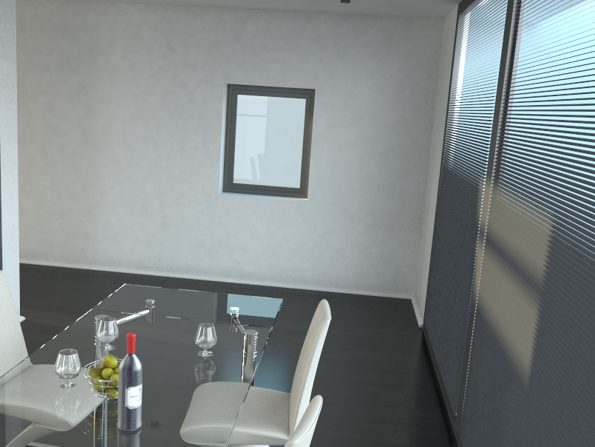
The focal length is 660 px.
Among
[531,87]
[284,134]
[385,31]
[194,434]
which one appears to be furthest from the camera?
[284,134]

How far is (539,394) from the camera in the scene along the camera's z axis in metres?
2.35

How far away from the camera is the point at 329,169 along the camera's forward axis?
21.3ft

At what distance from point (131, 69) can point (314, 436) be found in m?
4.28

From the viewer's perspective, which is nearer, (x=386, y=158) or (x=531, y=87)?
(x=531, y=87)

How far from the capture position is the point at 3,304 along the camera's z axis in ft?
9.97

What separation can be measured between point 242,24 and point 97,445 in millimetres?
5017

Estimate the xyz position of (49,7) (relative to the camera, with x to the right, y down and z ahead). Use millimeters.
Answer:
(-2450, -2138, 6458)

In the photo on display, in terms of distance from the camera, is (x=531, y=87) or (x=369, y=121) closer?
(x=531, y=87)

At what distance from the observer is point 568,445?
2.00m

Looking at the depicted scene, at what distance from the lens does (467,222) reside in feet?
13.1

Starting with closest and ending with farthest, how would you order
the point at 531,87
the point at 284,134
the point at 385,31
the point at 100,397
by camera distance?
1. the point at 100,397
2. the point at 531,87
3. the point at 385,31
4. the point at 284,134

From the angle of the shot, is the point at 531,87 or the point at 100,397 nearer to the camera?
the point at 100,397

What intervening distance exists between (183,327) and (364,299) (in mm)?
3544

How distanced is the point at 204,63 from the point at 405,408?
3901 millimetres

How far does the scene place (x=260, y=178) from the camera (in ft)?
22.2

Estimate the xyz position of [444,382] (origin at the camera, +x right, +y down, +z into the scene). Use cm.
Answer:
(97, 104, 432)

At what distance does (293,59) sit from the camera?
6.34m

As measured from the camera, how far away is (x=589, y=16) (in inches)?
89.4

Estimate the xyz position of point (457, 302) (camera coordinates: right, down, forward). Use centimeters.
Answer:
(100, 49, 413)

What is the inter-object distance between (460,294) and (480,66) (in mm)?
1420

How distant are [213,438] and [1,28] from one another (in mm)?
3714

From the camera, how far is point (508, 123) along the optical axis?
10.9 feet
